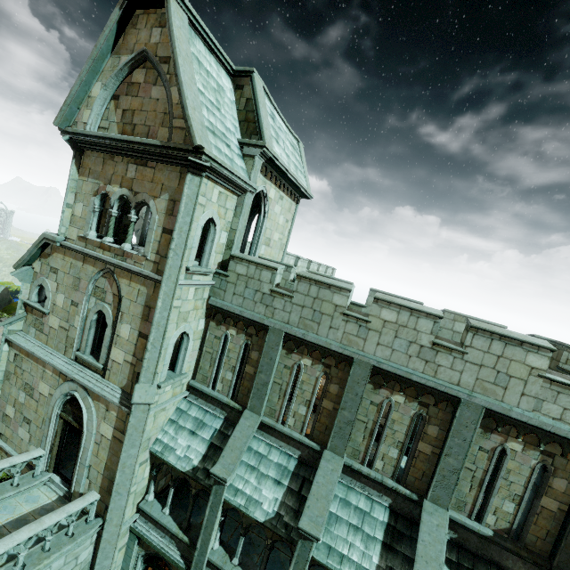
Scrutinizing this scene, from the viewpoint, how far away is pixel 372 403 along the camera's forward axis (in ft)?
31.0

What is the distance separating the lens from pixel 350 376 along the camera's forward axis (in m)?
9.48

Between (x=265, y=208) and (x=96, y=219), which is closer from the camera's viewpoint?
(x=96, y=219)

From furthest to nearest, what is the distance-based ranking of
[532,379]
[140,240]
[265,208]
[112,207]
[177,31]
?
1. [140,240]
2. [265,208]
3. [112,207]
4. [177,31]
5. [532,379]

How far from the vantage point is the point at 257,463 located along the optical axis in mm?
10203

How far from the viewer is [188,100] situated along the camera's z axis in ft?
27.2

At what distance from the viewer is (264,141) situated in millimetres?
11133

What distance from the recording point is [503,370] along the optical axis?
26.3 ft

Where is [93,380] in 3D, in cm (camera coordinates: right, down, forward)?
(-699, 349, 1038)

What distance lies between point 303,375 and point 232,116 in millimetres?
10446

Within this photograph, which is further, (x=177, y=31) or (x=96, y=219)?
(x=96, y=219)

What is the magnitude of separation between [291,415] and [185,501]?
23.5 feet

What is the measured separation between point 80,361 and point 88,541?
6.09 metres

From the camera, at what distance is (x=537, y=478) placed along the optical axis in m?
8.06

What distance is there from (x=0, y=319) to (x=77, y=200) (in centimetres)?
1925

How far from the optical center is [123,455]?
9.52 metres

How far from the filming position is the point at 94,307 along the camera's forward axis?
10.7 meters

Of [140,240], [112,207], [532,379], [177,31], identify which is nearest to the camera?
[532,379]

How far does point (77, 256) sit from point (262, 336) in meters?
7.71

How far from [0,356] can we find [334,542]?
580 inches

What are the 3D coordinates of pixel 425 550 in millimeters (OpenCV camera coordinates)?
(3916, 7422, 7957)

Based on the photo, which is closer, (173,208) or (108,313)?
(173,208)

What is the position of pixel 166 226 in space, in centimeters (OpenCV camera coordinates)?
(-390, -193, 942)
